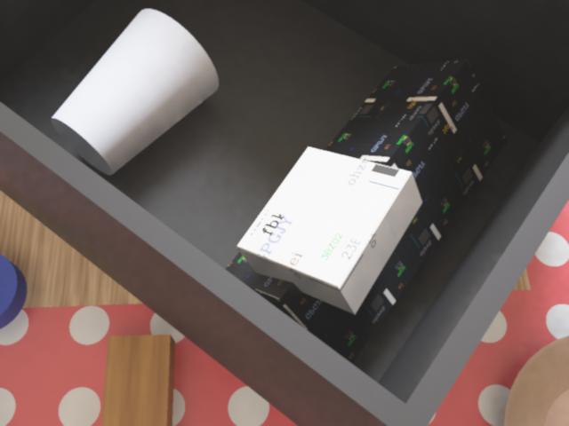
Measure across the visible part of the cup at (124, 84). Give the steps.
Real size: about 6.6 cm
Opposite edges: (100, 60), (168, 128)
Apparent size = sqrt((168 - 100)^2 + (128 - 60)^2) = 96 px
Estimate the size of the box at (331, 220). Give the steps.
Real size: about 8.1 cm
Opposite edges: (294, 283), (367, 161)
Apparent size = sqrt((367 - 294)^2 + (283 - 161)^2) = 142 px
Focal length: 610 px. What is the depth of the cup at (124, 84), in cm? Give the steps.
Depth = focal length * real size / apparent size = 610 * 6.6 / 96 = 41.9 cm
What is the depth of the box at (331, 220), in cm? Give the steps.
Depth = focal length * real size / apparent size = 610 * 8.1 / 142 = 34.8 cm
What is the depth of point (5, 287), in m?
0.422
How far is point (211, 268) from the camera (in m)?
0.220
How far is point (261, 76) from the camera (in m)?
0.514
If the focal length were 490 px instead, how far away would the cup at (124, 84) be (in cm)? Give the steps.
Depth = focal length * real size / apparent size = 490 * 6.6 / 96 = 33.7 cm
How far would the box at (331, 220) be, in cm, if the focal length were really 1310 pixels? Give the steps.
Depth = focal length * real size / apparent size = 1310 * 8.1 / 142 = 74.7 cm
